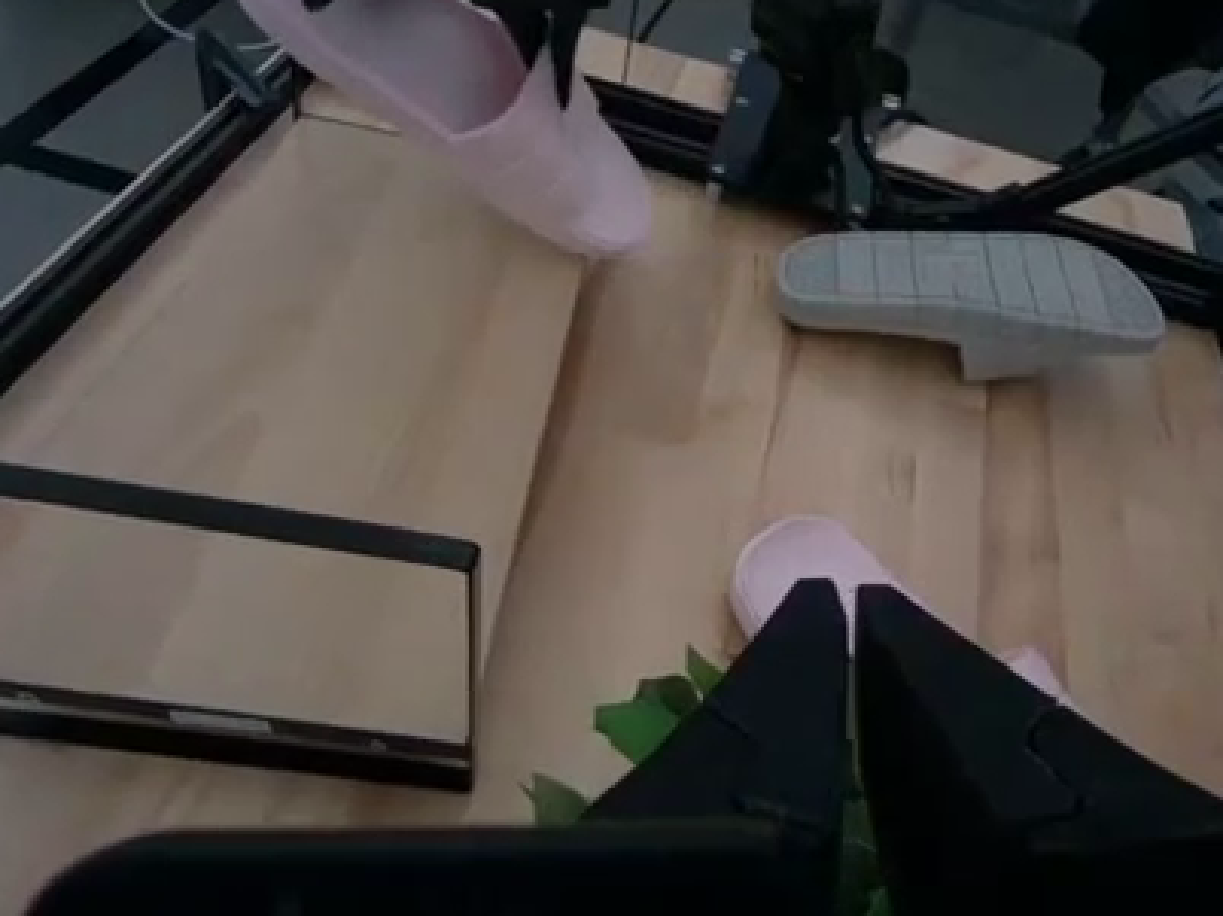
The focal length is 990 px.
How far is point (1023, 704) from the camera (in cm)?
7.6
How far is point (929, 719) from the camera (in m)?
0.076
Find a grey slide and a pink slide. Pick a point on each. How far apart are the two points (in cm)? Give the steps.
Grey slide: pixel (1035, 302), depth ≈ 63.7 cm
Pink slide: pixel (406, 47), depth ≈ 49.8 cm
Offset across the image ≈ 37.4 cm
Depth offset = 63.7 - 49.8 = 13.9 cm
Straight-line distance = sqrt(offset across the image^2 + depth offset^2) = sqrt(37.4^2 + 13.9^2) = 39.9 cm
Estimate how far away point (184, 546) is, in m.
0.422
